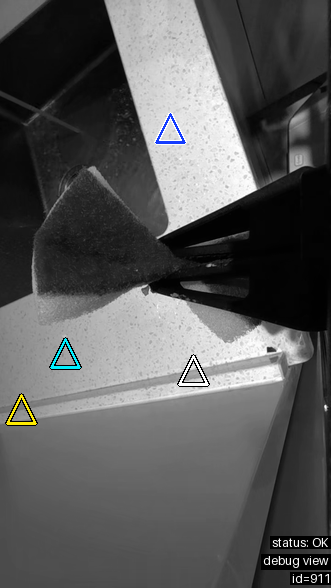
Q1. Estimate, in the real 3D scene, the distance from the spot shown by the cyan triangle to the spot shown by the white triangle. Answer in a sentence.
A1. They're about 195 millimeters apart.

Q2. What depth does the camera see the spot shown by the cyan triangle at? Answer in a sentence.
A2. That's 418 millimeters.

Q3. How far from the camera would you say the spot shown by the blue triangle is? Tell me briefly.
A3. Close to 334 millimeters.

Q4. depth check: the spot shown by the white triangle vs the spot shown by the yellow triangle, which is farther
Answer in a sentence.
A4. The spot shown by the yellow triangle is further.

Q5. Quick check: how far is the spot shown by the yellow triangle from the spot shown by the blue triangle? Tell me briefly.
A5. Roughly 442 millimeters in a straight line.

